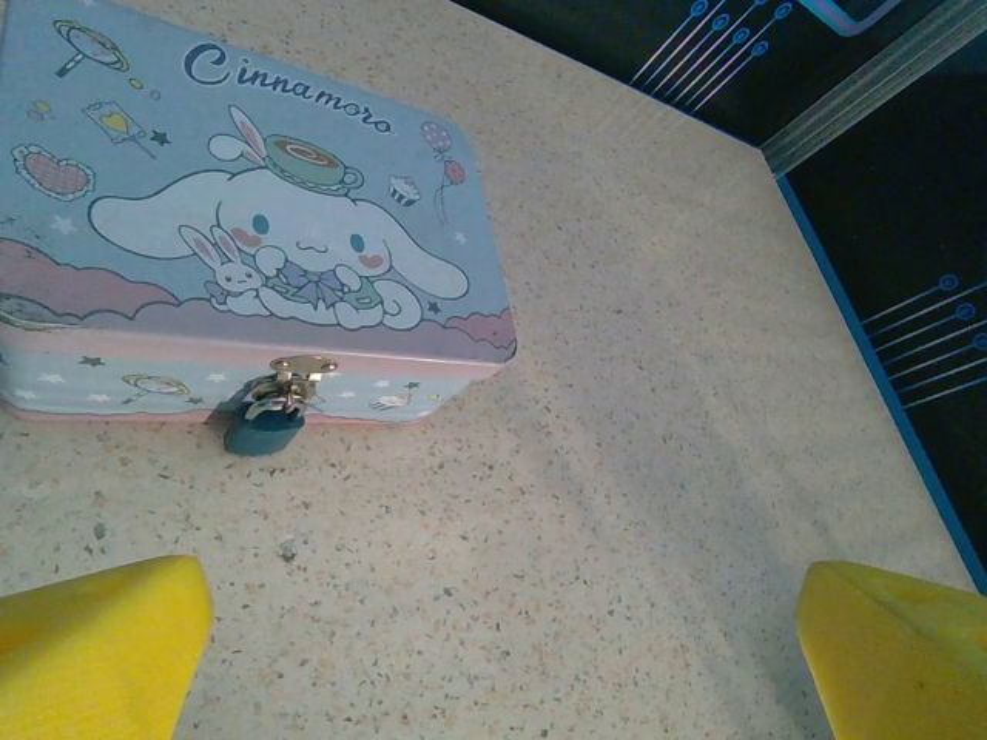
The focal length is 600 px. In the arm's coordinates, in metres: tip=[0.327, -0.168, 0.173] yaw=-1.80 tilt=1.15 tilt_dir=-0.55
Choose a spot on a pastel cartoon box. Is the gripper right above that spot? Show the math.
Pastel cartoon box: pixel (221, 211)
Where the gripper would land: (233, 676)
Gap right in the image ≈ -0.053 m
Gap up in the image ≈ 0.126 m
Image right, in the arm's axes = (cos(yaw), sin(yaw)) = (cos(-1.80), sin(-1.80)) = (-0.227, -0.974)
Image up, in the arm's axes = (-sin(yaw), cos(yaw)) = (0.974, -0.227)
Move = gap right · image right + gap up · image up = -0.053 · (-0.227, -0.974) + 0.126 · (0.974, -0.227) = (0.135, 0.023) m
New position = tip + move = (0.327, -0.168) + (0.135, 0.023) = (0.462, -0.145) m
Distance to move = √(0.135² + 0.023²) = 0.137 m
Lined up (within 0.02 m)? 0.137 ≥ 0.02, so no
